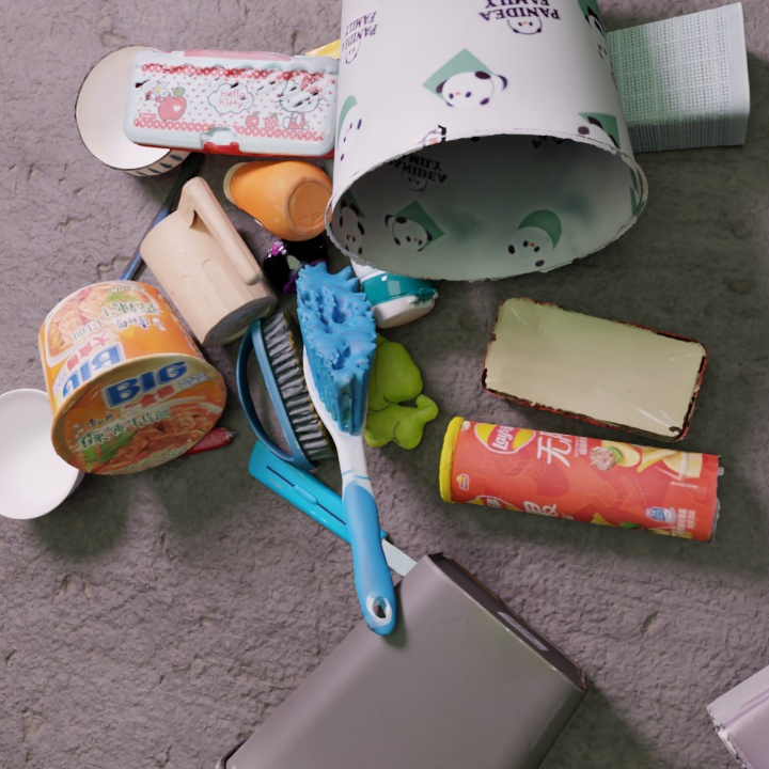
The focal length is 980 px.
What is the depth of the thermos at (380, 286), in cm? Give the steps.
Edges: (309, 52), (416, 320)
True size parallel to the image plane ≈ 24.9 cm
Size in the image = √((416 - 309)² + (320 - 52)²) = 289 px
Distance = focal length × true size / size in the image = 980 × 24.9 / 289 = 84.4 cm
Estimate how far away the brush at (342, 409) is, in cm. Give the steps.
Edges: (325, 265), (375, 632)
True size parallel to the image plane ≈ 28.6 cm
Size in the image = √((375 - 325)² + (632 - 265)²) = 370 px
Distance = focal length × true size / size in the image = 980 × 28.6 / 370 = 75.8 cm
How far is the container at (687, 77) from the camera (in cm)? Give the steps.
Edges: (680, 15), (680, 149)
True size parallel to the image plane ≈ 10.7 cm
Size in the image = 149 - 15 = 134 px
Distance = focal length × true size / size in the image = 980 × 10.7 / 134 = 78.3 cm
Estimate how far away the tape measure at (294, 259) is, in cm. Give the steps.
Edges: (272, 286), (325, 237)
True size parallel to the image plane ≈ 6.5 cm
Size in the image = √((325 - 272)² + (286 - 237)²) = 72 px
Distance = focal length × true size / size in the image = 980 × 6.5 / 72 = 88.5 cm
